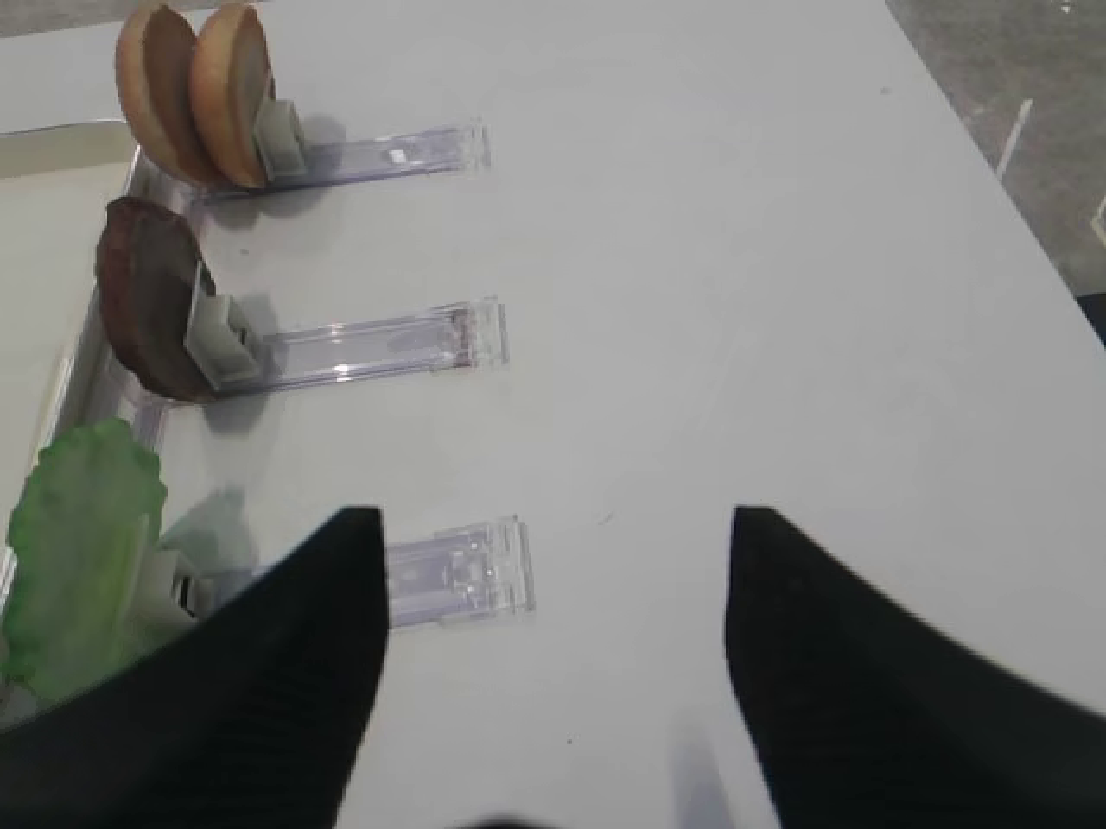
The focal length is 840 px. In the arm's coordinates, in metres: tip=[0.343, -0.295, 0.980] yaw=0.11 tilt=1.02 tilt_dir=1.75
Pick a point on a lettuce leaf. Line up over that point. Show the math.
Lettuce leaf: pixel (78, 537)
Going straight down, the gripper lands at: (613, 826)
Gap right in the image ≈ -0.169 m
Gap up in the image ≈ 0.074 m
Image right, in the arm's axes = (cos(yaw), sin(yaw)) = (cos(0.11), sin(0.11)) = (0.994, 0.110)
Image up, in the arm's axes = (-sin(yaw), cos(yaw)) = (-0.110, 0.994)
Move = gap right · image right + gap up · image up = -0.169 · (0.994, 0.110) + 0.074 · (-0.110, 0.994) = (-0.176, 0.055) m
New position = tip + move = (0.343, -0.295) + (-0.176, 0.055) = (0.167, -0.240) m
Length of the move = √((-0.176)² + 0.055²) = 0.184 m
Lined up before moving (within 0.02 m)? 0.184 ≥ 0.02, so no
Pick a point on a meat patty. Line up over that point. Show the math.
Meat patty: pixel (147, 294)
Going straight down, the gripper lands at: (613, 826)
Gap right in the image ≈ -0.181 m
Gap up in the image ≈ 0.186 m
Image right, in the arm's axes = (cos(yaw), sin(yaw)) = (cos(0.11), sin(0.11)) = (0.994, 0.110)
Image up, in the arm's axes = (-sin(yaw), cos(yaw)) = (-0.110, 0.994)
Move = gap right · image right + gap up · image up = -0.181 · (0.994, 0.110) + 0.186 · (-0.110, 0.994) = (-0.200, 0.165) m
New position = tip + move = (0.343, -0.295) + (-0.200, 0.165) = (0.143, -0.130) m
Length of the move = √((-0.200)² + 0.165²) = 0.259 m
Lined up before moving (within 0.02 m)? 0.259 ≥ 0.02, so no
